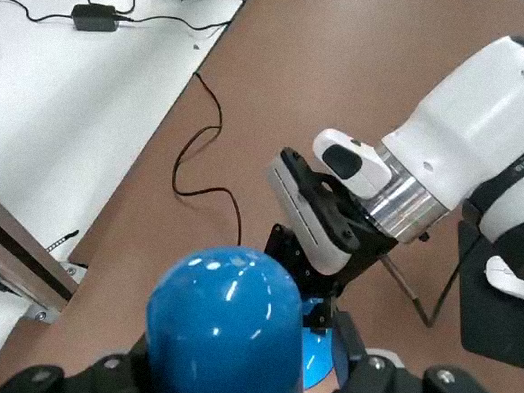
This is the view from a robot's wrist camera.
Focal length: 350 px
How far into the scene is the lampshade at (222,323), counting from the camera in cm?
10.5 cm
